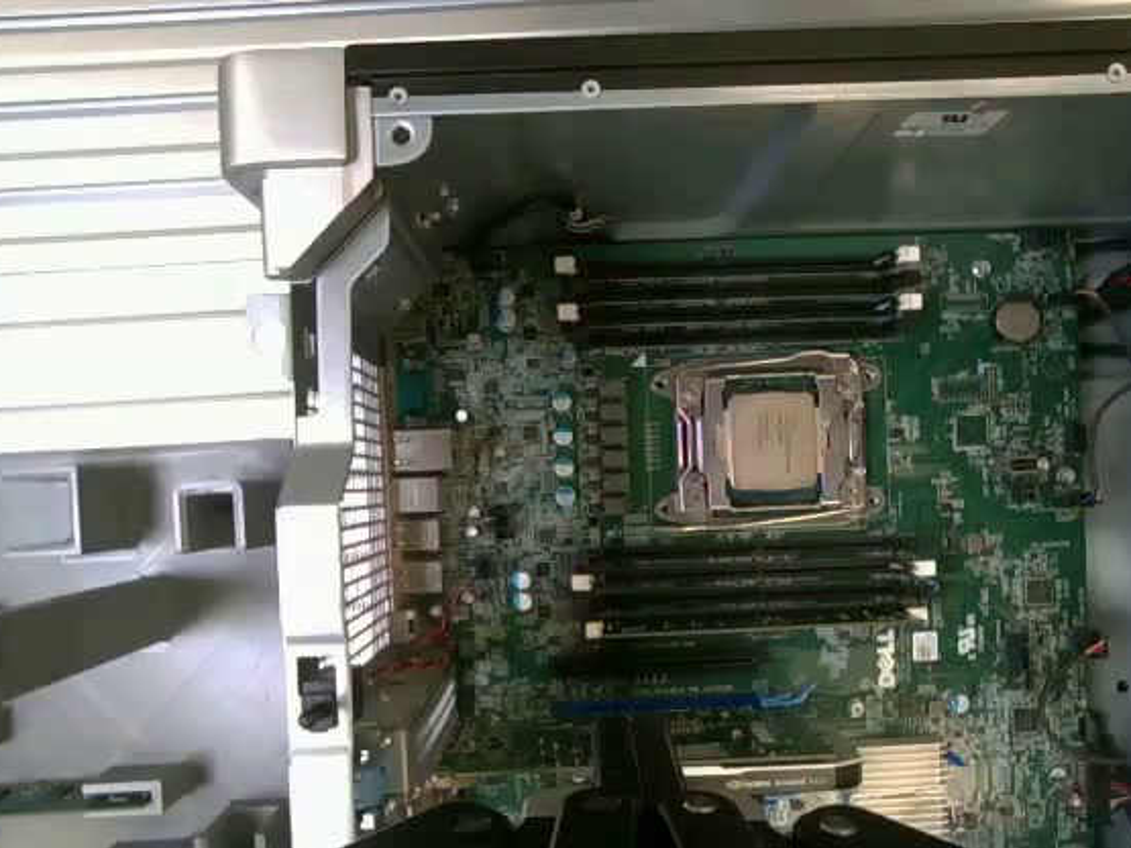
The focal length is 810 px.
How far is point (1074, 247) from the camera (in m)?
0.356
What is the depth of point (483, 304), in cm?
35.6
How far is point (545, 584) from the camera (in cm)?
35.8
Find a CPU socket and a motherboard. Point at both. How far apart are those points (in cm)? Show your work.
CPU socket: pixel (769, 427), depth: about 35.0 cm
Motherboard: pixel (746, 490), depth: about 35.2 cm
Offset across the image: about 2.9 cm
Depth offset = 35.2 - 35.0 = 0.2 cm
Distance = sqrt(offset across the image^2 + depth offset^2) = sqrt(2.9^2 + 0.2^2) = 2.9 cm
